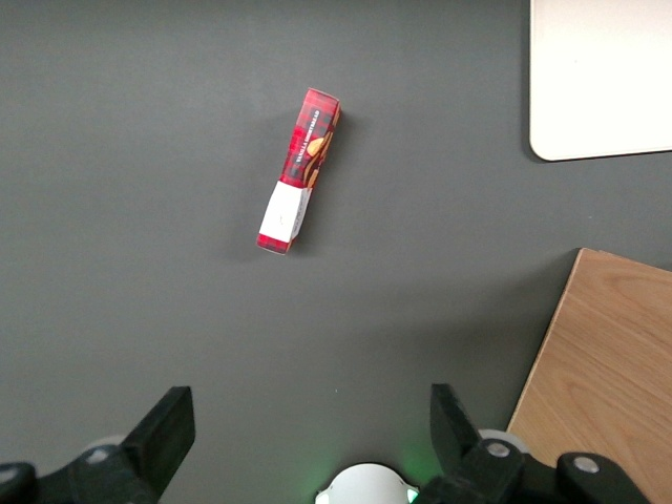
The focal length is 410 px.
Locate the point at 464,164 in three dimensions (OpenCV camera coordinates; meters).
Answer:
(0.189, -0.140, 0.610)

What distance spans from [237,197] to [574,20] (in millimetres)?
544

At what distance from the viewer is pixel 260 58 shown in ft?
1.92

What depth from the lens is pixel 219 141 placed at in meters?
0.61

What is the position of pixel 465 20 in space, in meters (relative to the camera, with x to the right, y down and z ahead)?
(0.178, -0.334, 0.569)

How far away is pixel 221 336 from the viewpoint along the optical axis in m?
0.67

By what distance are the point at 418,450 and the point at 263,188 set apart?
52.1 cm

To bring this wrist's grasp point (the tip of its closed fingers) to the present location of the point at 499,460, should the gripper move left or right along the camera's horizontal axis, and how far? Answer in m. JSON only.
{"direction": "right", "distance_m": 0.051}

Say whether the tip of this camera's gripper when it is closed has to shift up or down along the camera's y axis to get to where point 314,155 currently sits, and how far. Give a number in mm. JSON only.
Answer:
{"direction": "up", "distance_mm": 181}

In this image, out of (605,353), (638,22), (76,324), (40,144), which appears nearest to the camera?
(605,353)

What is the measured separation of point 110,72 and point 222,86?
164 millimetres

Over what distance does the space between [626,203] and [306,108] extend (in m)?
0.50

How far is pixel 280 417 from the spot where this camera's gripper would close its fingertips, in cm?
59.0

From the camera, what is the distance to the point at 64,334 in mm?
677

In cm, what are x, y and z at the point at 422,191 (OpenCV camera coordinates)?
(12.7, -10.0, 62.0)

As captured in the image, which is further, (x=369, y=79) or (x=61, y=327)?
(x=61, y=327)

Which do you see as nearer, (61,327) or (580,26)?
(580,26)

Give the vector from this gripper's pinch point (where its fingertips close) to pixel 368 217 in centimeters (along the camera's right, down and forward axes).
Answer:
(5.7, -11.4, 46.6)

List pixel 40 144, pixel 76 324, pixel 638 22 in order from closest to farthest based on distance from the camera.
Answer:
pixel 638 22, pixel 40 144, pixel 76 324

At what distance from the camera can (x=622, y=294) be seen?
1.691ft

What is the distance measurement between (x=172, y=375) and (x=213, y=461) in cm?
17.7

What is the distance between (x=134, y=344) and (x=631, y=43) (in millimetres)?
882

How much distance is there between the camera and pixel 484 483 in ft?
0.29

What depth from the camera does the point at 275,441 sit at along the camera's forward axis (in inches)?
28.07

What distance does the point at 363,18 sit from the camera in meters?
0.57

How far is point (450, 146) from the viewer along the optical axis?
0.60 metres

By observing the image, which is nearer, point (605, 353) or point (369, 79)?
point (605, 353)
